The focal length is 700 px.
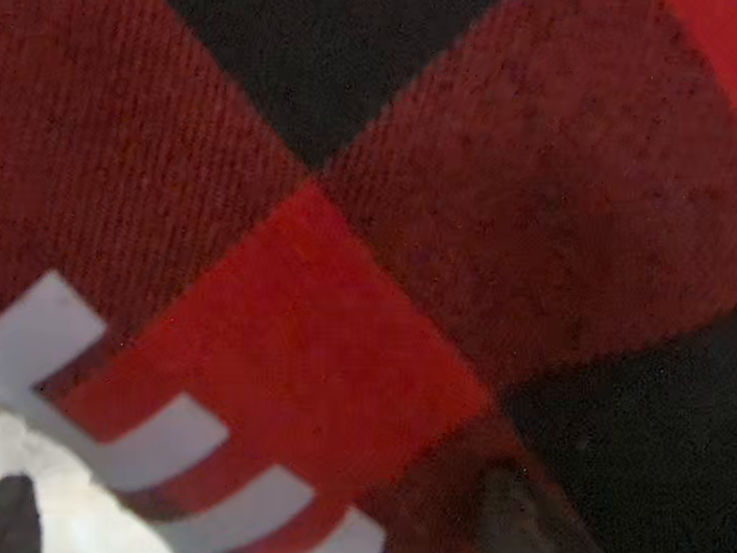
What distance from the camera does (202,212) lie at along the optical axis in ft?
0.265

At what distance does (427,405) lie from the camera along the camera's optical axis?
0.103 metres

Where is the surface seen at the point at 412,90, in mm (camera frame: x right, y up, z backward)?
(5, 20, -81)

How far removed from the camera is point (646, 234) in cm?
9.6

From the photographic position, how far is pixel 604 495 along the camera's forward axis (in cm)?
11.4

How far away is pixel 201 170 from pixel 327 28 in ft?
0.069

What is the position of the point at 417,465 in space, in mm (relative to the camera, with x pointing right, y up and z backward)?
(6, -23, -105)

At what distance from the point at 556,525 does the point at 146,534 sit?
65mm

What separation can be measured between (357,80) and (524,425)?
53 mm

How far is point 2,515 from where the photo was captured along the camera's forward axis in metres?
0.090

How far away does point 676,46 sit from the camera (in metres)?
0.084

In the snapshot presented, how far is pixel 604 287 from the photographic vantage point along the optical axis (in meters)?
0.099

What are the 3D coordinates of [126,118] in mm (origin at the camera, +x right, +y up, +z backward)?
(-27, 16, -74)

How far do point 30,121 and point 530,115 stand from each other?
5.8 centimetres

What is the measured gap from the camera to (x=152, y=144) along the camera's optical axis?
0.249ft

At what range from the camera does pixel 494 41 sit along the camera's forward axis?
80mm
